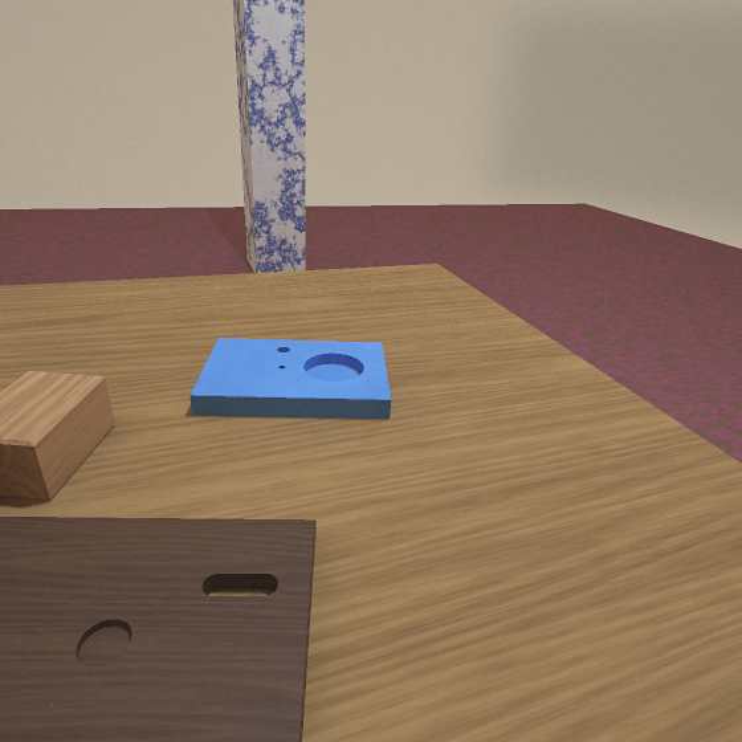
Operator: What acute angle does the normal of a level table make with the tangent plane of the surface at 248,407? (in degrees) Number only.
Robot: 0
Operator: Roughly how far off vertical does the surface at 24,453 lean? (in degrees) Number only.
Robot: 0
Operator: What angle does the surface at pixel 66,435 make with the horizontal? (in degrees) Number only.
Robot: 90
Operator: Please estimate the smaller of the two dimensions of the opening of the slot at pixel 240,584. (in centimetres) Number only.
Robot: 1.0
